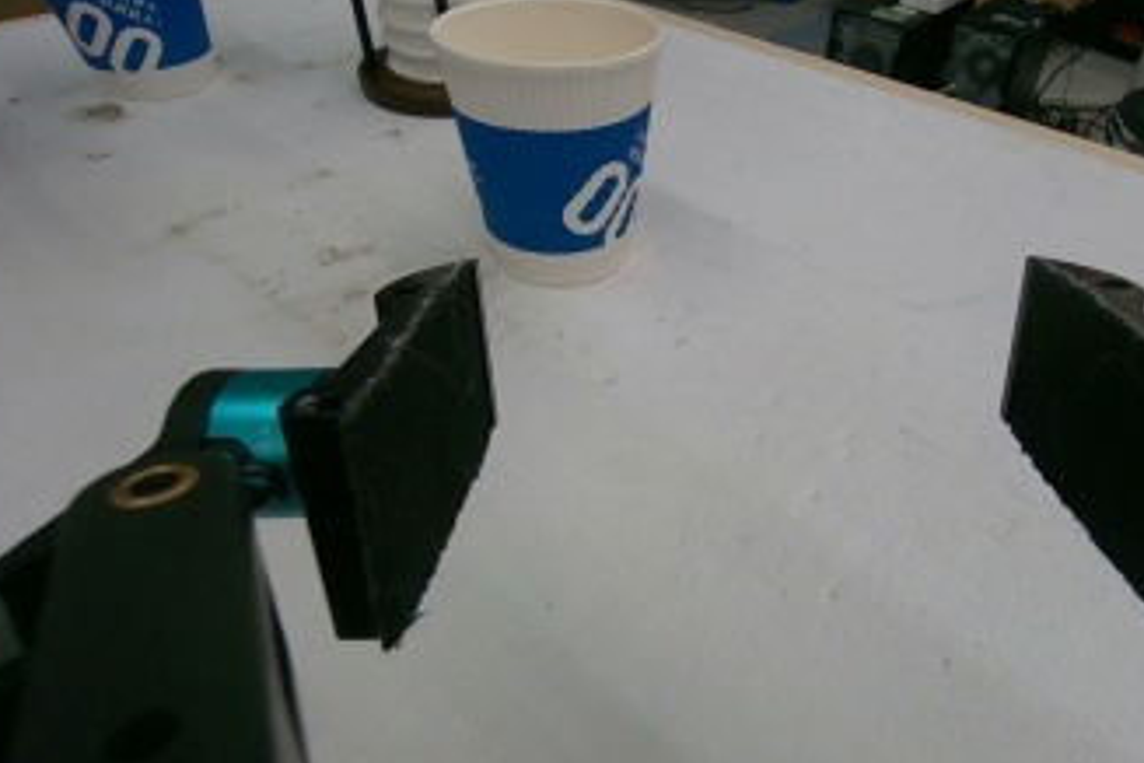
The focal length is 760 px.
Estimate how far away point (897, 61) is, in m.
1.545
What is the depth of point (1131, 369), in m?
0.086
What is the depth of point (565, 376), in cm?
26.2
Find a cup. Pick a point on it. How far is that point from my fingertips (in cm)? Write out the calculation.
Where the fingertips would meet: at (749, 393), depth ≈ 11.2 cm
Cup: at (572, 40), depth ≈ 29.5 cm
Forward = object depth - fingertip depth = 29.5 - 11.2 = 18.3 cm
Right of the fingertips ≈ -5.4 cm
Down from the fingertips ≈ -12.6 cm
Distance = sqrt(forward^2 + right^2 + down^2) = sqrt(18.3^2 + (-5.4)^2 + (-12.6)^2) = 22.9 cm
